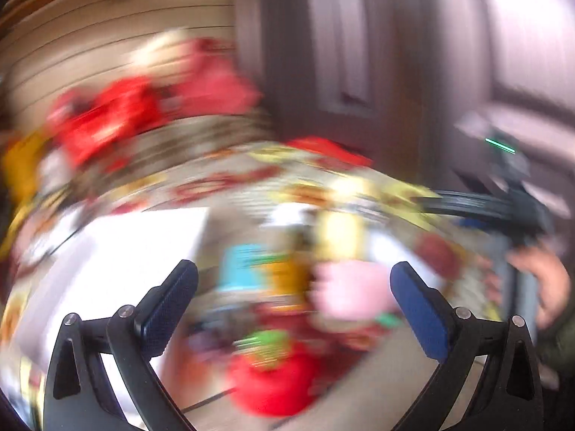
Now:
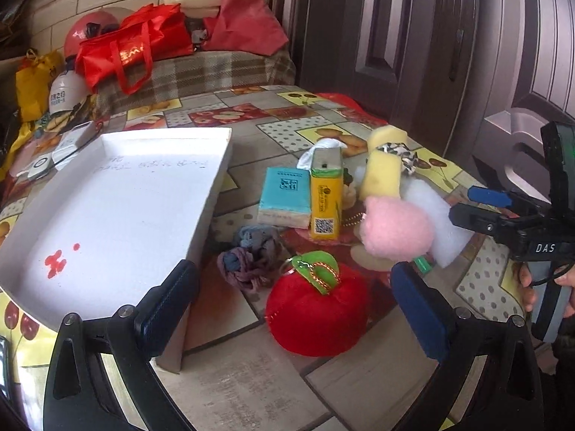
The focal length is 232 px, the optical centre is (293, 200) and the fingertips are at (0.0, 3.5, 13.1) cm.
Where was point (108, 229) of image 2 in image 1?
[106, 304]
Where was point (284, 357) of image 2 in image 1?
[254, 417]
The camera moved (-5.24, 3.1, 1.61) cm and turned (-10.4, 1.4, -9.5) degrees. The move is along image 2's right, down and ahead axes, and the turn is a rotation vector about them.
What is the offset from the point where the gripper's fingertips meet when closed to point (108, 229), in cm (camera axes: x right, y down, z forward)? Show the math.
In image 1: (106, 304)
Lens distortion: too large to triangulate
Depth by eye ≈ 18.7 cm
Right of the camera ≈ -19.8 cm
Down from the camera ≈ 3.1 cm
From the fingertips = (right, down, depth) − fingertips = (-19.8, 3.1, 18.7) − (0.0, 3.5, 13.1) = (-19.8, -0.4, 5.6) cm
Between the fingers? no
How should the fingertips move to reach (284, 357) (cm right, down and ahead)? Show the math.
In image 1: (254, 417)
Lens distortion: too large to triangulate
Depth by eye ≈ 12.9 cm
Right of the camera ≈ -0.6 cm
Down from the camera ≈ 10.5 cm
From the fingertips = (right, down, depth) − fingertips = (-0.6, 10.5, 12.9) − (0.0, 3.5, 13.1) = (-0.6, 7.0, -0.2) cm
Between the fingers? no
